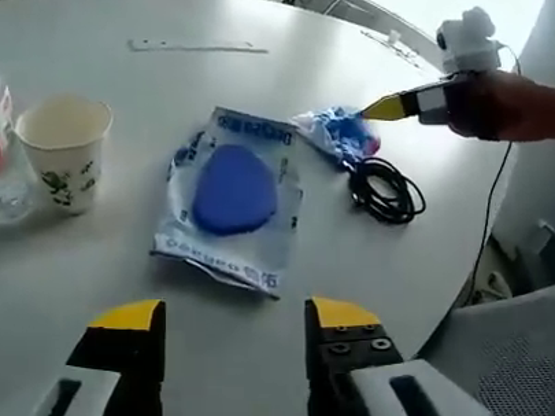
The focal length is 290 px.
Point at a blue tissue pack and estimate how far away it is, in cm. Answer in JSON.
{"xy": [232, 205], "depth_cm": 25.3}
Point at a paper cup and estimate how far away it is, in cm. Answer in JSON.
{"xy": [60, 133], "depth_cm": 19.5}
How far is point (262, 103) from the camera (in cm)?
41.2
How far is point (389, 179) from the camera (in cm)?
36.0
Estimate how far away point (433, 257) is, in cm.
28.6
